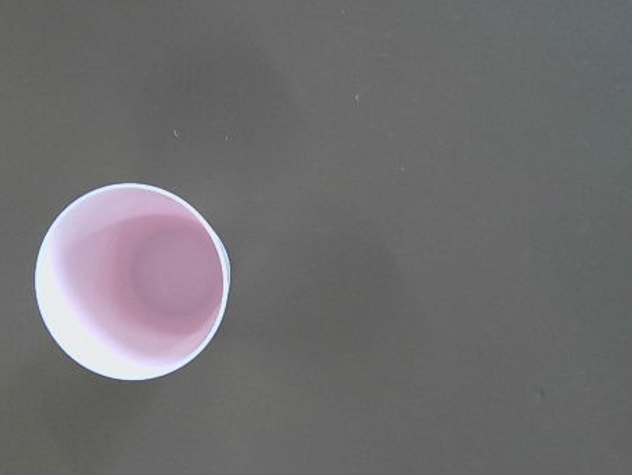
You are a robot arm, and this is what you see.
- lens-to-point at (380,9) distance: 33.3 cm
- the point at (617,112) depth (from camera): 33.3 cm
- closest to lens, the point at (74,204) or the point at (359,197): the point at (74,204)
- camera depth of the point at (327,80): 33.2 cm
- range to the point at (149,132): 33.2 cm
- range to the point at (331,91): 33.2 cm
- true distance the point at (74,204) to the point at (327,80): 14.5 cm
